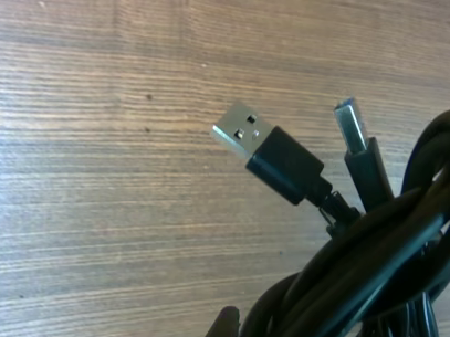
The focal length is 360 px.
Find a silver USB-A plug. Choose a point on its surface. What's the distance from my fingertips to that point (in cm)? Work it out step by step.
Where the fingertips would meet: at (259, 326), depth ≈ 9.5 cm
Silver USB-A plug: at (241, 130), depth ≈ 10.6 cm
Ahead = object depth - fingertip depth = 10.6 - 9.5 = 1.1 cm
Right of the fingertips ≈ -0.5 cm
Down from the fingertips ≈ -5.4 cm
Distance = √(ahead² + right² + down²) = √(1.1² + (-0.5)² + (-5.4)²) = 5.5 cm
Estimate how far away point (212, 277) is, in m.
0.22
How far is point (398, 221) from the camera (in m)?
0.08
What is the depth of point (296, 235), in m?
0.24
